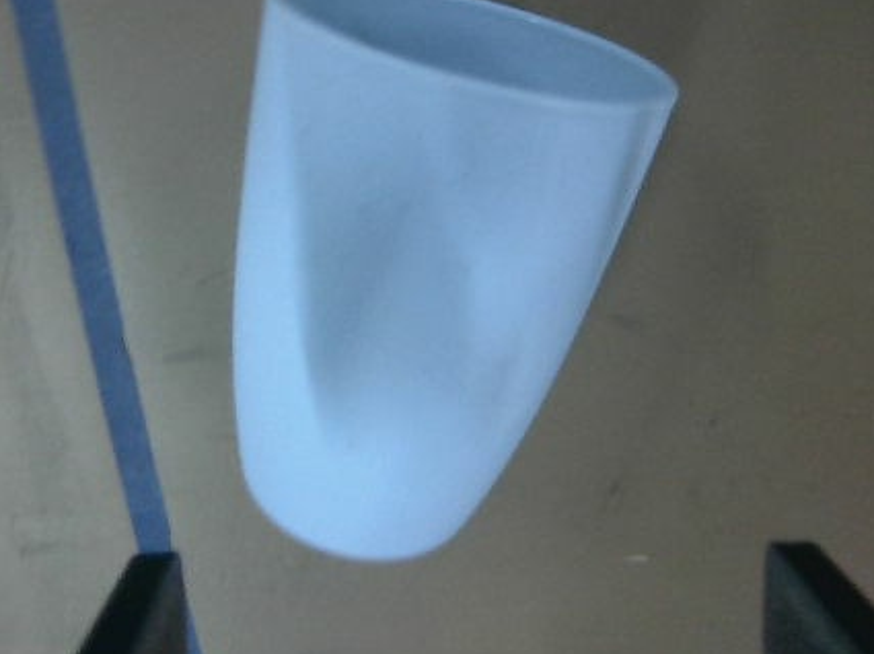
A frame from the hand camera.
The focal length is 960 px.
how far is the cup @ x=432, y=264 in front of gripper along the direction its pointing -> 2.8 centimeters
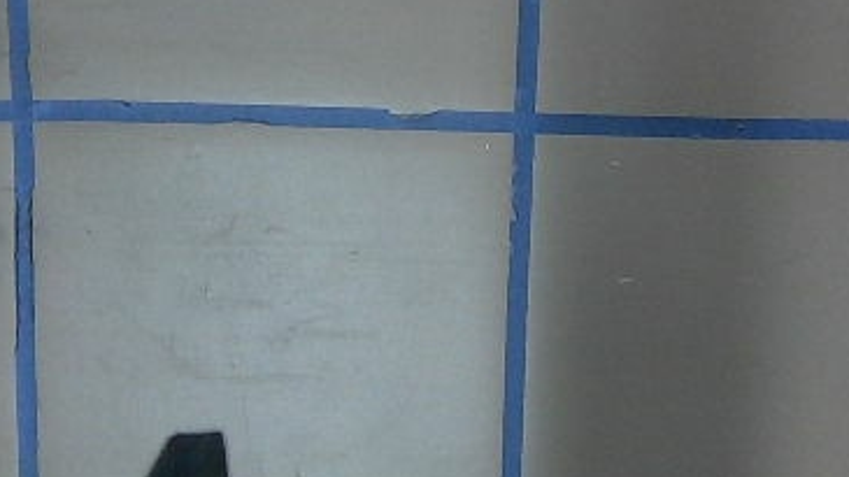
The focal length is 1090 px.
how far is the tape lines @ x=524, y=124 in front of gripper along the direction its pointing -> 36.2 centimeters
